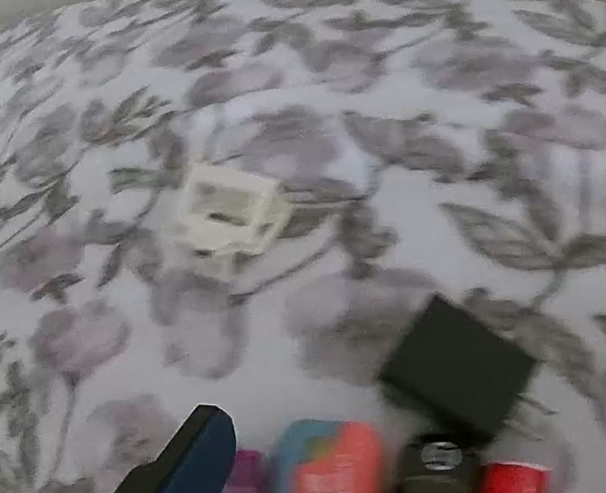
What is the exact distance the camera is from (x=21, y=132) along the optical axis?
371mm

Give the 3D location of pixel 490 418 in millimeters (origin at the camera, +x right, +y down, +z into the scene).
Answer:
(65, 62, 166)

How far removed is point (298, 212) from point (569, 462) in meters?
0.174

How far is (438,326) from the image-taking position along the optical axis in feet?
0.605

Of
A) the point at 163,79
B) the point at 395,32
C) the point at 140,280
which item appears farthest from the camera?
the point at 163,79

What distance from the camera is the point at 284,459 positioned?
7.20 inches

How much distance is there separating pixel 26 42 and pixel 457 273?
50.9cm

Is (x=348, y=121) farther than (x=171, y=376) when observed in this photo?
Yes

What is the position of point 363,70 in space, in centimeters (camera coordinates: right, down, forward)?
(3.4, -11.2, 31.0)

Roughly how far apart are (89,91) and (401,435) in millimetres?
341

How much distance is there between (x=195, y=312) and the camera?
9.63 inches

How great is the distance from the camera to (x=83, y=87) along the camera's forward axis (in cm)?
37.8

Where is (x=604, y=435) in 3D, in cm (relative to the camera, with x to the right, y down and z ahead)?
(12.0, 7.8, 17.0)

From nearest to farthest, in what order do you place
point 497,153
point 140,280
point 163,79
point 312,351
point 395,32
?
point 312,351, point 497,153, point 140,280, point 395,32, point 163,79

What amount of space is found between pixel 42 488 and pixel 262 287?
15.7cm

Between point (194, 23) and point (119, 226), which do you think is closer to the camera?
point (119, 226)

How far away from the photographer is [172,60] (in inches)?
14.30

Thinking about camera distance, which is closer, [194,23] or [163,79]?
[163,79]

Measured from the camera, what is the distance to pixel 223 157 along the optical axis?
0.287m

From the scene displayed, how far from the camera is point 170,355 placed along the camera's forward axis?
0.773ft

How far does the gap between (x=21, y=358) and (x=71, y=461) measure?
0.234ft

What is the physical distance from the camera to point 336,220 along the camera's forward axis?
25.3cm

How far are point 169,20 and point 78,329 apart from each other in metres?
0.273
